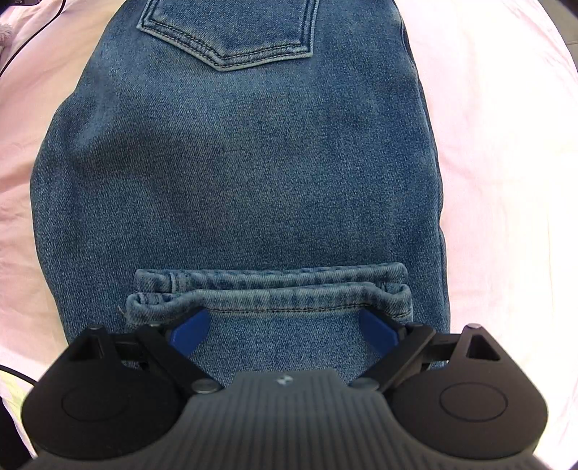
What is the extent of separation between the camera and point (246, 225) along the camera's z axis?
0.482 ft

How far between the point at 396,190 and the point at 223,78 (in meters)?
0.13

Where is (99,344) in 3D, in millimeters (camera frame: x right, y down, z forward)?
(-62, 34, 69)

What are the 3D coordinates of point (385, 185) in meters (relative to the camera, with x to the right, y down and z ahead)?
(0.062, -0.036, 0.155)

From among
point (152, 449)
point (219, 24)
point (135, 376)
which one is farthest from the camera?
point (219, 24)

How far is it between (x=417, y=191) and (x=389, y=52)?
11.2 centimetres

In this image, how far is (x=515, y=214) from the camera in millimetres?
158

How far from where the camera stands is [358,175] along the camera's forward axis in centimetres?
15.4

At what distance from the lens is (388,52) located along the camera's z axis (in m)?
0.15

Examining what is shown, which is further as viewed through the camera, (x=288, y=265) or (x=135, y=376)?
(x=288, y=265)

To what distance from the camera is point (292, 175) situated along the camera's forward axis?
0.15 m

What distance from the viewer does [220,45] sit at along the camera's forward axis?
13.9 cm

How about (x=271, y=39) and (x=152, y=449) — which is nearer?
(x=152, y=449)

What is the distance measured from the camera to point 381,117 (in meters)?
0.15

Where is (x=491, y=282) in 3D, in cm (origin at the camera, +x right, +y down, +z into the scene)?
(15.3, 2.9, 15.4)

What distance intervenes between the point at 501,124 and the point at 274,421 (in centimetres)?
26.8

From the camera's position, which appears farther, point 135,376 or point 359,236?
point 359,236

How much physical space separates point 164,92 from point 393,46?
6.70 inches

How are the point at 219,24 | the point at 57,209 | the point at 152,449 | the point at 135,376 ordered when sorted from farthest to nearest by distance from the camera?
the point at 219,24
the point at 57,209
the point at 135,376
the point at 152,449

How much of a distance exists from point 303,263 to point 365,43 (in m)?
0.17

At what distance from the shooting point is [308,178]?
0.15m

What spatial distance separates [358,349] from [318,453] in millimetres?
102

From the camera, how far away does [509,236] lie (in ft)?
0.51
